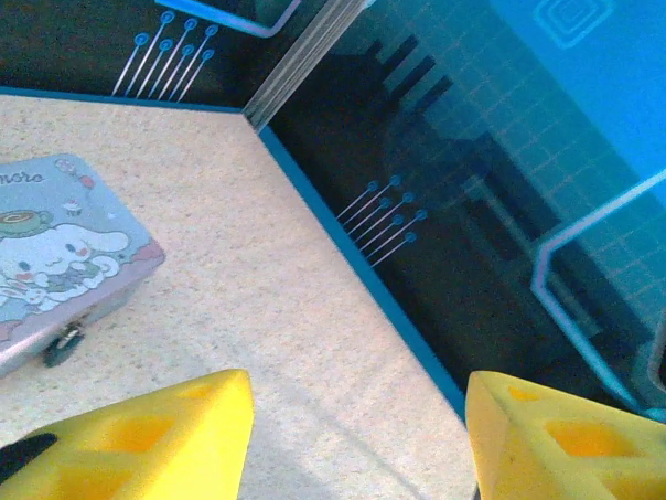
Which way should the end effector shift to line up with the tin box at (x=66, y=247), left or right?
left
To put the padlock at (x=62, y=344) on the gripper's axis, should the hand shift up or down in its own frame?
down
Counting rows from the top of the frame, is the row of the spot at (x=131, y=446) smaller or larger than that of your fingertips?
larger
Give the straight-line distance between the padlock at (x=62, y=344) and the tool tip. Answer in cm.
32.2 cm
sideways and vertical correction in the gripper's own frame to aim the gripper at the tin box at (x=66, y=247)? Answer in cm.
left: 22.2 cm / down: 8.2 cm
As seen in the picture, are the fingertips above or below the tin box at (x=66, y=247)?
below
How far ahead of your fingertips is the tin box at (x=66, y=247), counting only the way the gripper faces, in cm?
21.0 cm
